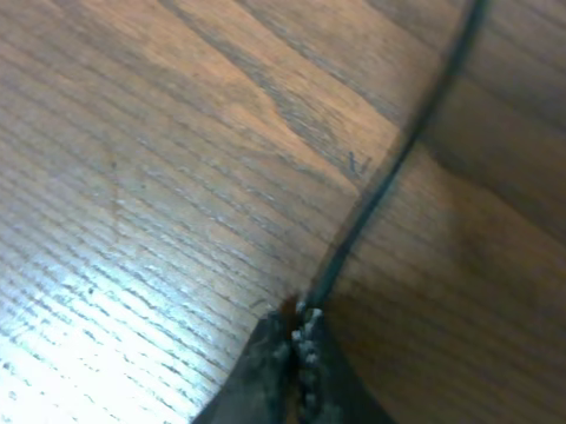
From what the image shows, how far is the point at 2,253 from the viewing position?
102mm

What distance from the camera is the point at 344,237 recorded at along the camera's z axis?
0.103 meters

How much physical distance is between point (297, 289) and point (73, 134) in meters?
0.075

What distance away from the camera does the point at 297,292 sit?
0.332ft

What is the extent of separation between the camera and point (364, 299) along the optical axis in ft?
0.333

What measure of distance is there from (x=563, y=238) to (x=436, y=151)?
0.136 feet

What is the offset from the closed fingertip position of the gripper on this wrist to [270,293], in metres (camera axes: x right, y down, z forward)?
(-0.003, -0.013, 0.006)

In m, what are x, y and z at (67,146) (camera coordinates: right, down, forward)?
(-0.060, -0.018, 0.106)

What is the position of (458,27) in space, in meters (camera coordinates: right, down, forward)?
(0.051, -0.054, 0.111)

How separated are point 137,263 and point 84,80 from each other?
55 millimetres

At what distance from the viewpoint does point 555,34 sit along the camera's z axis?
0.364ft

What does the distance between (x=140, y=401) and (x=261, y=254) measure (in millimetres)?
48

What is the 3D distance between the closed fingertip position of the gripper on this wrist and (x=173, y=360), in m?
0.029

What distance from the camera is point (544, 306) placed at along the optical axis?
101 mm

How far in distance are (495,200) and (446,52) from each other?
0.045m

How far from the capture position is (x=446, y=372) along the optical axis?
9.9cm

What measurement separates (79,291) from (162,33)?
0.249 ft

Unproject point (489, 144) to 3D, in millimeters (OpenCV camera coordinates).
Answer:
(58, -19, 107)

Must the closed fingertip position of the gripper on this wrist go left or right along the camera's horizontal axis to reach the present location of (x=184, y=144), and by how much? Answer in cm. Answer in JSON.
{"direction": "left", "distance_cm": 2.7}

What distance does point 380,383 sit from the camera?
99mm

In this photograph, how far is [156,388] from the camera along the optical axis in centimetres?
9.8
